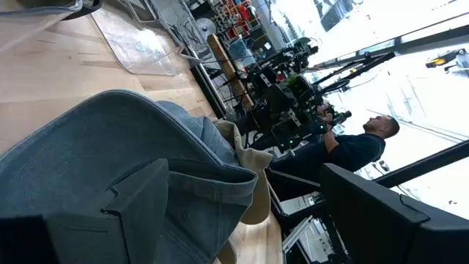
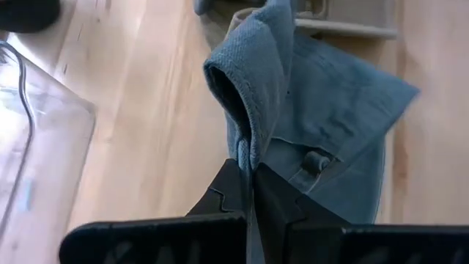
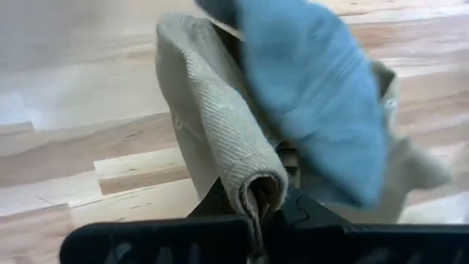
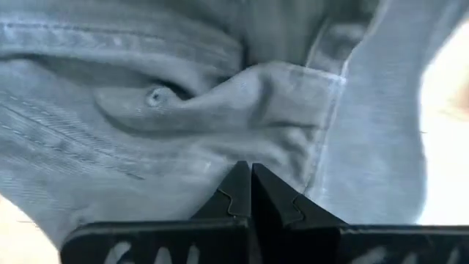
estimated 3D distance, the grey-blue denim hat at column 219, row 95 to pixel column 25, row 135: 12 cm
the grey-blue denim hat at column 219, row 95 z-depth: 14 cm
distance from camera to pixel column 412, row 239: 4 cm
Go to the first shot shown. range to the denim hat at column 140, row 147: 23 cm
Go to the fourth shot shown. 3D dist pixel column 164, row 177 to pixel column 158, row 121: 4 cm
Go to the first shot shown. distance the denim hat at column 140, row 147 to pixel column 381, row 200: 21 cm
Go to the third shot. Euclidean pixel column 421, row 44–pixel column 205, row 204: 43 cm
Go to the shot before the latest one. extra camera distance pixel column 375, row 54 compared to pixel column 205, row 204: 27 cm
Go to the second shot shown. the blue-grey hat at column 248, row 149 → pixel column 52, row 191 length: 27 cm
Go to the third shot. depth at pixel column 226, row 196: 7 cm
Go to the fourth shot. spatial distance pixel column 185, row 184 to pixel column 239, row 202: 10 cm
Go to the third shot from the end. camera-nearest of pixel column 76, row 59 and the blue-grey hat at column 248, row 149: The blue-grey hat at column 248, row 149
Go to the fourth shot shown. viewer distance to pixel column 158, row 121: 15 cm
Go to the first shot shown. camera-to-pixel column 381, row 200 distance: 7 cm
